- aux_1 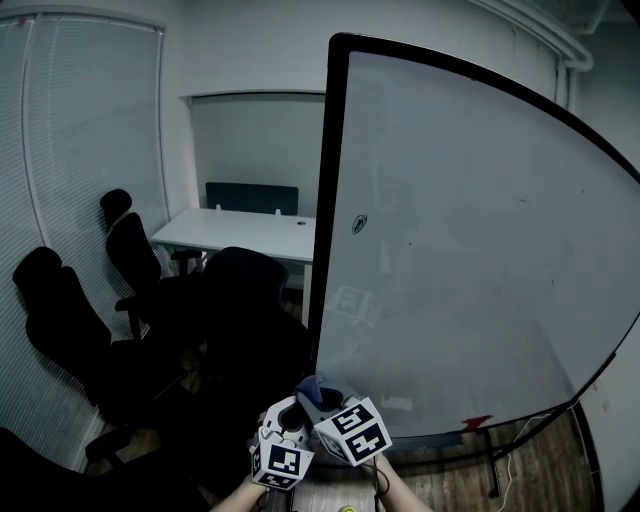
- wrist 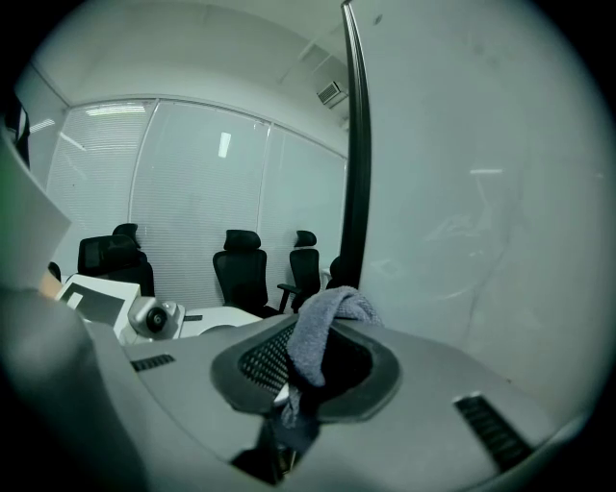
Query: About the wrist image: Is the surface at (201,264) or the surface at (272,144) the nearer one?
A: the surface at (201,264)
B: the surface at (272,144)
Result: A
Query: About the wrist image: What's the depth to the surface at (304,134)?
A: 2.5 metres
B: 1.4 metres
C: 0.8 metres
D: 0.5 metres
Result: B
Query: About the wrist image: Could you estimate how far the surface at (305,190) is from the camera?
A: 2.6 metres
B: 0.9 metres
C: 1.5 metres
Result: C
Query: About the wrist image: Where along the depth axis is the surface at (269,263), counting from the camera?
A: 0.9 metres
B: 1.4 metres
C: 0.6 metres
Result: B
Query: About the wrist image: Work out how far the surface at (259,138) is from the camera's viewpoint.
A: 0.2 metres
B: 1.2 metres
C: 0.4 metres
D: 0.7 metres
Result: B
